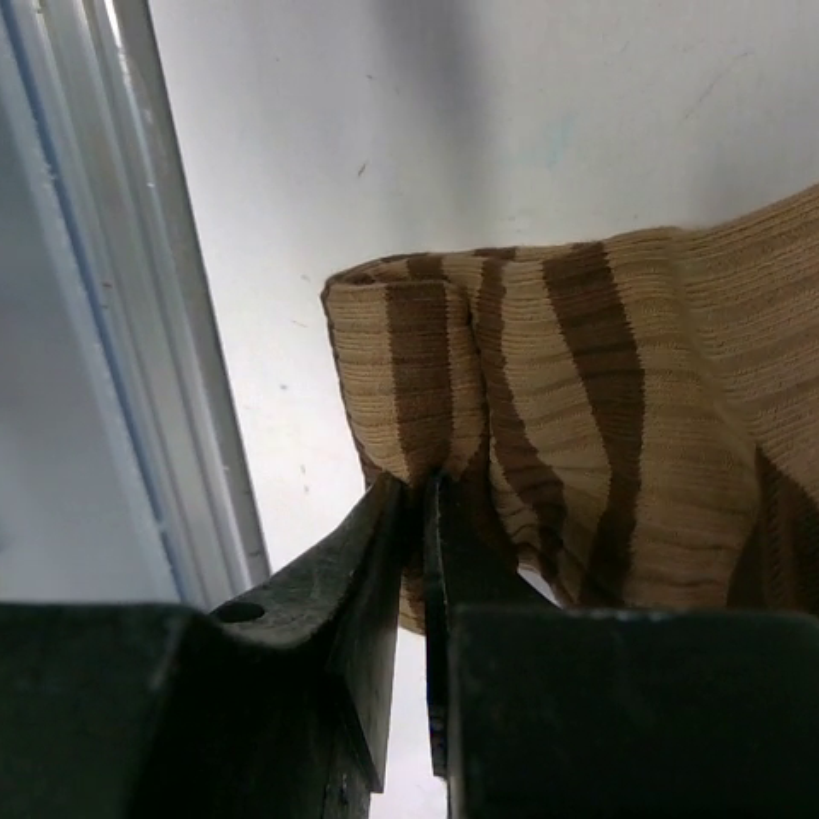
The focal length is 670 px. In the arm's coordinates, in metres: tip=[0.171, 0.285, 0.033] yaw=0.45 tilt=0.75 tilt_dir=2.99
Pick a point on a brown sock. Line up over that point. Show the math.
Brown sock: at (649, 405)
Spot straight below the gripper: (476, 448)
Gap right in the image: about 0.046 m
Gap up in the image: about 0.032 m
Image right, in the arm's axes = (cos(yaw), sin(yaw)) = (cos(0.45), sin(0.45)) = (0.900, 0.435)
Image up, in the arm's axes = (-sin(yaw), cos(yaw)) = (-0.435, 0.900)
Move = gap right * image right + gap up * image up = 0.046 * (0.900, 0.435) + 0.032 * (-0.435, 0.900) = (0.027, 0.049) m
New position = tip + move = (0.171, 0.285) + (0.027, 0.049) = (0.198, 0.334) m
Length of the move = sqrt(0.027^2 + 0.049^2) = 0.056 m
Already lined up (within 0.02 m)? 0.056 >= 0.02, so no
